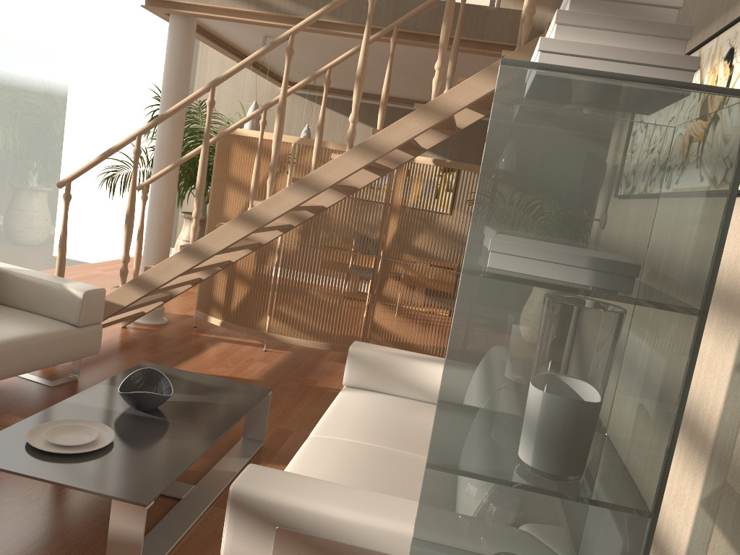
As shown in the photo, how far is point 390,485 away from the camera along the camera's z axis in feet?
7.13

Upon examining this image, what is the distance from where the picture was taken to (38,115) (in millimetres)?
6000

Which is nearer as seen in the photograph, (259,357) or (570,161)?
(570,161)

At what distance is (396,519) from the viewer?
63.2 inches

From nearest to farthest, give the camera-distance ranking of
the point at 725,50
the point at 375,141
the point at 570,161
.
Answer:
the point at 570,161
the point at 725,50
the point at 375,141

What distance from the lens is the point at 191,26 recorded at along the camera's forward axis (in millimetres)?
4890

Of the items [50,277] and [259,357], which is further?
[259,357]

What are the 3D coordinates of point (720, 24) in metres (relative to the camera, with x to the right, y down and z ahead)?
(1.06, -0.77, 1.95)

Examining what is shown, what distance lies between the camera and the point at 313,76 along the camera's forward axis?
176 inches

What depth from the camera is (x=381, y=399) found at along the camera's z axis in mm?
3040

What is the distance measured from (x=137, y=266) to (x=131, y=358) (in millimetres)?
888

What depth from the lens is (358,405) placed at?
2.91 meters

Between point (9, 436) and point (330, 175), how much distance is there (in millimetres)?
2029

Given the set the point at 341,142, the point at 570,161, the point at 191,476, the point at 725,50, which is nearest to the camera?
the point at 570,161

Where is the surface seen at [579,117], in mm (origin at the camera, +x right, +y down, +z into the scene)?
(303, -231, 927)

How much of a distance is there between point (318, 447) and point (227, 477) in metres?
0.67

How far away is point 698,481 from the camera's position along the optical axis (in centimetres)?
150

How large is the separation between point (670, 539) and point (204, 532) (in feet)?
5.35

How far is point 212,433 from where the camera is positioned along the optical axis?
2.59m

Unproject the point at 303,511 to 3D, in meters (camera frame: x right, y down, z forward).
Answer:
(-0.17, 0.59, 1.61)

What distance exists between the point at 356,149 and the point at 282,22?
168cm

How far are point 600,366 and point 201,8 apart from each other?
460 cm

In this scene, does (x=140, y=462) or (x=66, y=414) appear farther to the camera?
(x=66, y=414)
